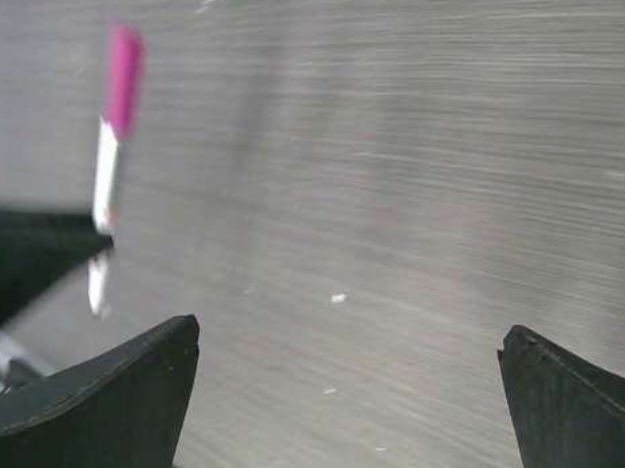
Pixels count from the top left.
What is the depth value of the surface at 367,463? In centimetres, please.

31.8

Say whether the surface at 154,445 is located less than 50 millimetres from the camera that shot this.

No

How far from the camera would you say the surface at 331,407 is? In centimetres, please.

33.5

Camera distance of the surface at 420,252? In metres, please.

0.291

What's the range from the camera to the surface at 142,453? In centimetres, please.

11.1

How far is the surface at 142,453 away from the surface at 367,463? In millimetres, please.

238

